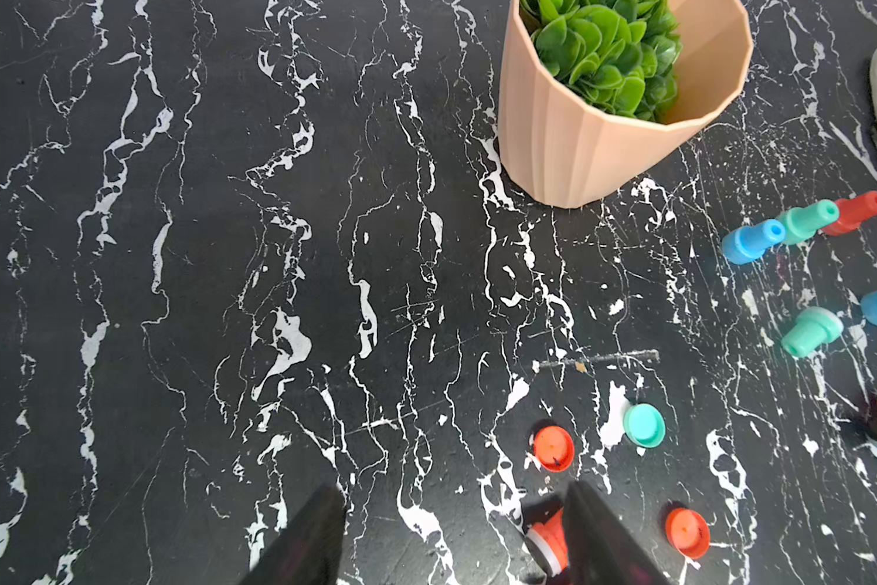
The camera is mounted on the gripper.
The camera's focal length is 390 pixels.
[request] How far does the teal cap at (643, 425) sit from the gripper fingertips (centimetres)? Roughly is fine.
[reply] 22 cm
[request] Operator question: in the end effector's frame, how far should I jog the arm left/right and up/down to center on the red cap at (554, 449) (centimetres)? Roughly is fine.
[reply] 6 cm right, then 12 cm down
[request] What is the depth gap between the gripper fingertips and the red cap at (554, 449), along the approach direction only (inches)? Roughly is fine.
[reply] 5 in
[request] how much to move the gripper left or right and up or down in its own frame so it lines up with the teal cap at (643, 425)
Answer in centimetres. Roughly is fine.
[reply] 13 cm right, then 12 cm down
